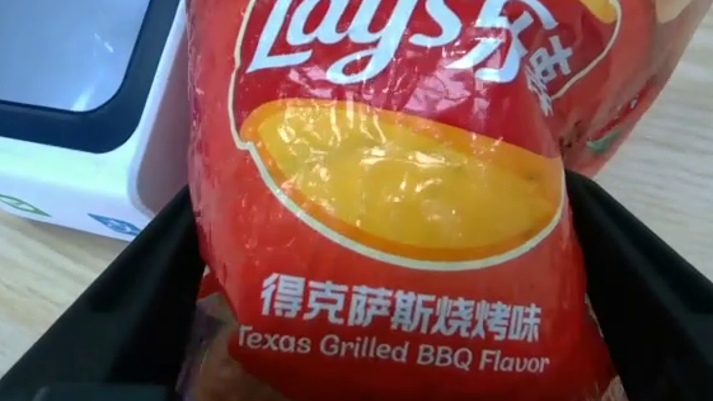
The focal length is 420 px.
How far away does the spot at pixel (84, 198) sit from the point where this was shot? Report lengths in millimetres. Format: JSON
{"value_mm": 130}
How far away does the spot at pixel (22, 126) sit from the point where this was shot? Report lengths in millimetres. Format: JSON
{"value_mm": 126}
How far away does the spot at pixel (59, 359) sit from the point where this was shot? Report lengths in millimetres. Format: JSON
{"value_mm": 68}
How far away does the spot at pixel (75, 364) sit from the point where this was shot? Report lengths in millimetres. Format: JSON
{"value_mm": 67}
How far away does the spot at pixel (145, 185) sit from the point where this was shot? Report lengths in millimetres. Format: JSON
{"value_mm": 121}
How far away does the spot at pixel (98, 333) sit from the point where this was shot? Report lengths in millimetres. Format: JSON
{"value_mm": 72}
